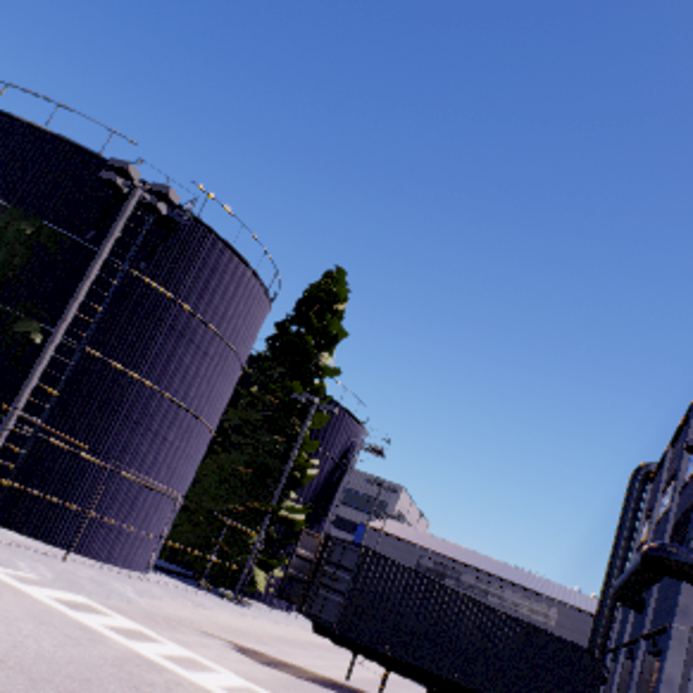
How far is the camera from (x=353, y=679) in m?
26.8

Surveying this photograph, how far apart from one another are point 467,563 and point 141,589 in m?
51.3

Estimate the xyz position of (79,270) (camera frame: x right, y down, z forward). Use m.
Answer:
(-9.08, -2.65, 25.25)

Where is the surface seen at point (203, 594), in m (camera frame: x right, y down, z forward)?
(-6.16, 10.30, 33.05)

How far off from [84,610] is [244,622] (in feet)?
46.8

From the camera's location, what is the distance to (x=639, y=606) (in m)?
33.6

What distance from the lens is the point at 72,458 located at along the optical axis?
82.8 feet

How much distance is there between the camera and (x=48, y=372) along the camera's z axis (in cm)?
2460

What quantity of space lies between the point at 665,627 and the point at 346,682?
9.93 metres

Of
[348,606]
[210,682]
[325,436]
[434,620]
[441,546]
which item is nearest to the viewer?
[210,682]

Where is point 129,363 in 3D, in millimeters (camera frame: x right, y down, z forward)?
(-7635, 486, 26423)

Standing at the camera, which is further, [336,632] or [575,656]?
[575,656]

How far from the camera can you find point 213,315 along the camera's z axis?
2922cm

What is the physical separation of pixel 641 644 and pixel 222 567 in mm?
18684

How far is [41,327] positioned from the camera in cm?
2455

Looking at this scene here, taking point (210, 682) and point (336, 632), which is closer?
point (210, 682)

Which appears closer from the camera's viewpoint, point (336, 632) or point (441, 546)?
point (336, 632)

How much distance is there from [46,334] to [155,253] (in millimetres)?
4732

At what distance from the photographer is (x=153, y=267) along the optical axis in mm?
26750

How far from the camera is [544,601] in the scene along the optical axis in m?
68.4

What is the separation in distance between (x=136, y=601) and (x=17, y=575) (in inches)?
192

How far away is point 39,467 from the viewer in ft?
80.4

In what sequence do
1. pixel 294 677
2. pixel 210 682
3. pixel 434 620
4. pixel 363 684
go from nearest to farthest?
pixel 210 682
pixel 294 677
pixel 434 620
pixel 363 684
